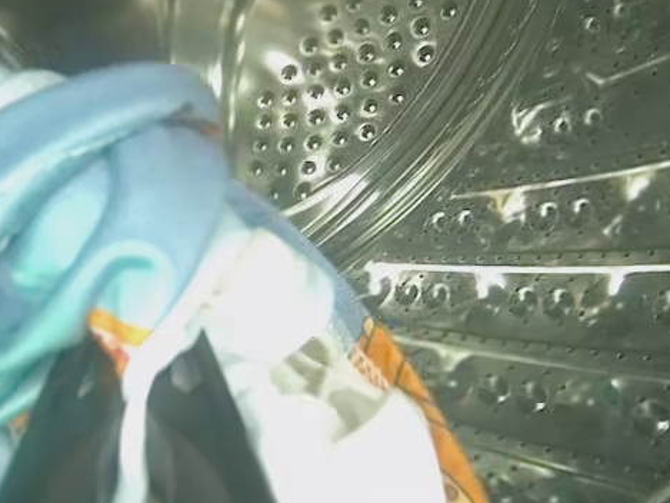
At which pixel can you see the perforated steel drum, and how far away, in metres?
(597,103), 0.363 metres

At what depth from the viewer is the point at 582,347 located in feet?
1.08

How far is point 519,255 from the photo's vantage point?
37.0 cm

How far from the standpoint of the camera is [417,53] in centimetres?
38.0

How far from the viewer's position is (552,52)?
0.38 m

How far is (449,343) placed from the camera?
1.219 ft

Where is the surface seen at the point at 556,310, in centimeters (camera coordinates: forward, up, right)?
(34.7, -2.6, 9.5)

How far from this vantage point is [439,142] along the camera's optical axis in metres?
0.41

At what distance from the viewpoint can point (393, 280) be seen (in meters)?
0.41

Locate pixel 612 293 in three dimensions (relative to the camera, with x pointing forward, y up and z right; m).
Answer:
(0.332, -0.018, 0.113)

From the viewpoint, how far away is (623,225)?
34.1cm
